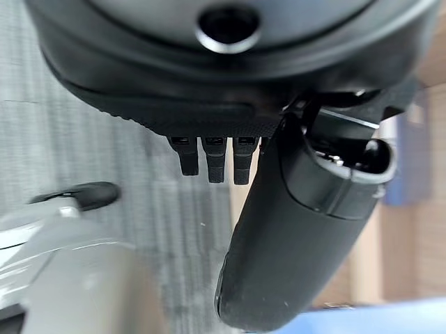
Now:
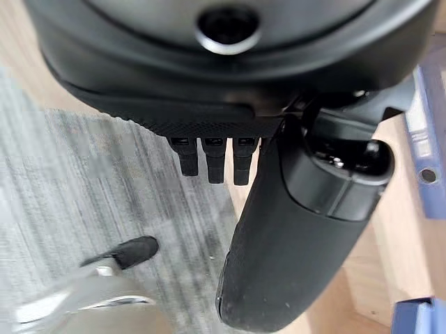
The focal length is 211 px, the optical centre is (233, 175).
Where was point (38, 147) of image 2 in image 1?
hidden
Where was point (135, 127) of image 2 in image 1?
hidden
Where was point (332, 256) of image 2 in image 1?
on the gripper
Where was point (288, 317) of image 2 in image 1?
on the gripper
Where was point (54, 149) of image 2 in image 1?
hidden
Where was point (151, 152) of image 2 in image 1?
hidden
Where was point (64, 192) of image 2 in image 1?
[90, 136]
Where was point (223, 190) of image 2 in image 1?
hidden
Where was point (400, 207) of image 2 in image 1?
hidden
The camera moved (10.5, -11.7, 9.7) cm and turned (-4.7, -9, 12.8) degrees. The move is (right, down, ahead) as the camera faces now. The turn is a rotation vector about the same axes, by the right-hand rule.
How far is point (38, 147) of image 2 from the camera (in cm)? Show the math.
Same point in image 1: hidden, so can't triangulate
Depth by eye ≈ 51.1 cm
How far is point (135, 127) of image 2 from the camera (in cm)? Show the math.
Same point in image 1: hidden, so can't triangulate
Depth by eye ≈ 59.5 cm
